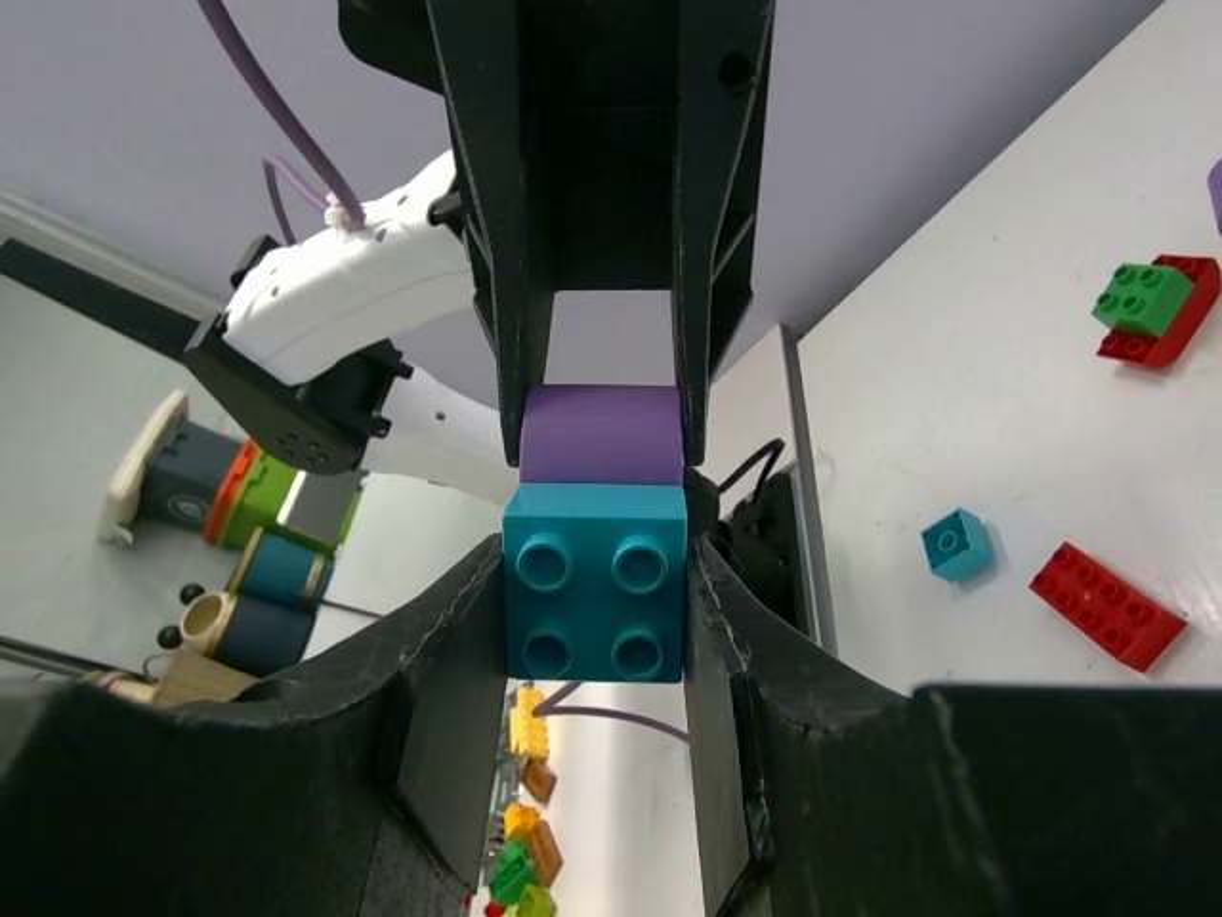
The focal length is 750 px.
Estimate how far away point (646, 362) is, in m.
0.84
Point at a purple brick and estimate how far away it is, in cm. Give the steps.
Location: (587, 434)
Opposite edges: (522, 433), (681, 436)
Apparent size = √((681 - 522)² + (436 - 433)²) = 159 px
Physical size ≈ 3.1 cm
Distance = focal length · physical size / apparent size = 750 · 3.1 / 159 = 14.6 cm
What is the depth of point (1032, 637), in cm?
40.2
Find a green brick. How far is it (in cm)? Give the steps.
Location: (1142, 297)
Opposite edges: (1113, 279), (1174, 318)
Apparent size = √((1174 - 1113)² + (318 - 279)²) = 72 px
Physical size ≈ 3.6 cm
Distance = focal length · physical size / apparent size = 750 · 3.6 / 72 = 37.5 cm
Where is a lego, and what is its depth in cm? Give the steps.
Location: (1127, 621)
Opposite edges: (1088, 635), (1124, 581)
Apparent size = √((1124 - 1088)² + (635 - 581)²) = 65 px
Physical size ≈ 3.1 cm
Distance = focal length · physical size / apparent size = 750 · 3.1 / 65 = 35.8 cm
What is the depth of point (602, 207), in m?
0.19
